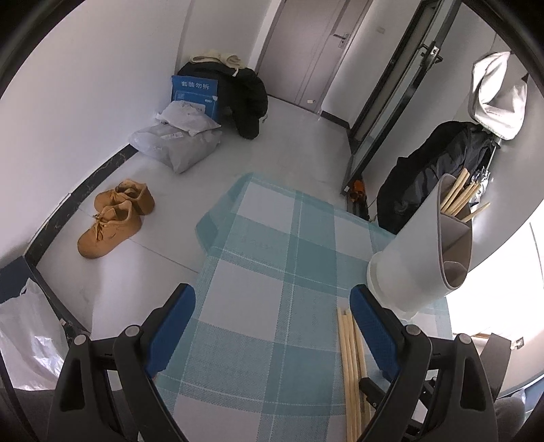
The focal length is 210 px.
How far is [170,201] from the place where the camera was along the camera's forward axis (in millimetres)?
768

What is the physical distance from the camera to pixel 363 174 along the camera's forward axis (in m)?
1.252

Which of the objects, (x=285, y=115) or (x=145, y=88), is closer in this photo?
(x=145, y=88)

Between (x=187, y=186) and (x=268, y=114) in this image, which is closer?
(x=187, y=186)

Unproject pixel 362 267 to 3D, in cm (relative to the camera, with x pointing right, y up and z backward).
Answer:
(13.3, -5.3, -28.4)

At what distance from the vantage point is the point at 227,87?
89.9 cm

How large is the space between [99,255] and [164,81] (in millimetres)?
897

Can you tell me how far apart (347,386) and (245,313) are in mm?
138

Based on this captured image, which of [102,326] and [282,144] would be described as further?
[282,144]

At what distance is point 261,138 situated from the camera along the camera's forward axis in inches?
51.24

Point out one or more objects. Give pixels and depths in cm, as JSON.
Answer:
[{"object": "loose chopsticks", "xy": [350, 360], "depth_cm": 18.8}, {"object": "holder", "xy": [421, 258], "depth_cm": 18.0}, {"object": "blue box", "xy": [195, 91], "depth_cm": 89.8}]

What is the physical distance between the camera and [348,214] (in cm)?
35.3

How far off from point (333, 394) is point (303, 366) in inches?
1.95

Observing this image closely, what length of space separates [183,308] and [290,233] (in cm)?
20.1

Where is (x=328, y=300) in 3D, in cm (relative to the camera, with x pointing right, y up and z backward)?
(6.8, -8.1, -23.3)

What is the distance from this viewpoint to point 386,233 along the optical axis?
1.186ft

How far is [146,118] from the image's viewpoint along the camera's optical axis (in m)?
0.825

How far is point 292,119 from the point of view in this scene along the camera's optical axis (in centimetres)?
174.3
